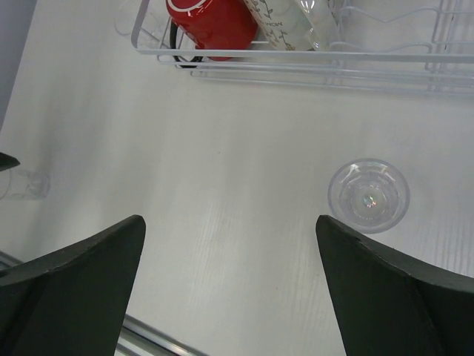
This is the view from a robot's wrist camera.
Input: Give the depth of the dish rack seen at column 405, row 46 relative to the camera.
Output: 0.309 metres
Input: Is the red mug seen at column 216, row 24 positioned less than 0.13 metres from the arm's fingertips?
Output: No
Input: left shift needed to align gripper with the dish rack seen at column 405, row 46?
Output: No
